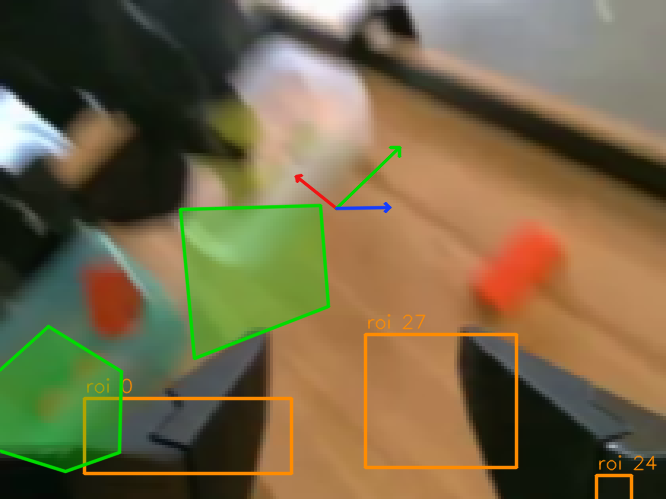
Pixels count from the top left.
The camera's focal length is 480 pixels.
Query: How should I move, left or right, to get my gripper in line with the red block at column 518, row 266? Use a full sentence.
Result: For alignment with the red block at column 518, row 266, the direction of travel is right.
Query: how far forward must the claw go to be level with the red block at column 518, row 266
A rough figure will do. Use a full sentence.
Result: The forward offset of the red block at column 518, row 266 from the gripper's fingertips along the approach axis is 203 mm.
